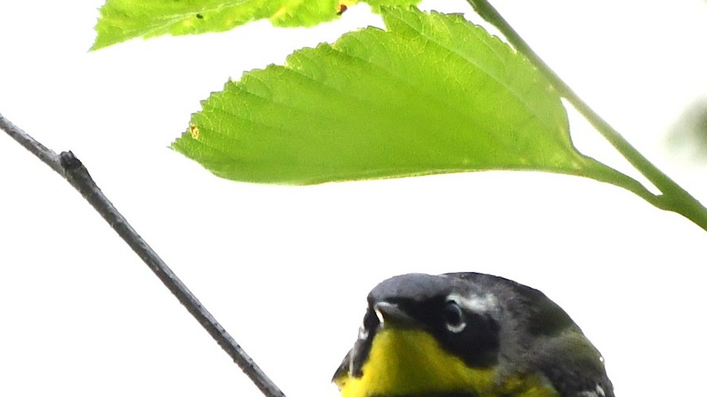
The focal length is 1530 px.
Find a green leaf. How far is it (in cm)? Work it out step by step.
Position in the image: (386, 110)
Edge pixels: (190, 124), (559, 98)
Size in the image = sqrt((559 - 190)**2 + (124 - 98)**2) = 370 px
Real size ~ 6.8 cm
Distance from the camera = focal length * real size / size in the image = 1530 * 6.8 / 370 = 28.1 cm
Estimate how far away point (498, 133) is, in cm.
27.9
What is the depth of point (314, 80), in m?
0.28
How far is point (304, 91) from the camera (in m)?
0.28
